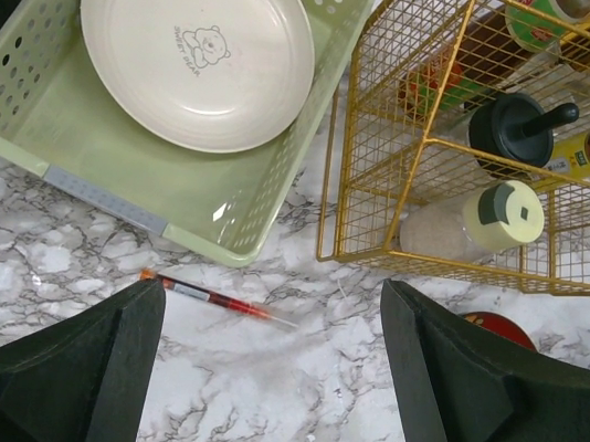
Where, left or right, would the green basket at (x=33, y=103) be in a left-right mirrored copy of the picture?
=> right
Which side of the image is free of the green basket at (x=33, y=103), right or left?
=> right
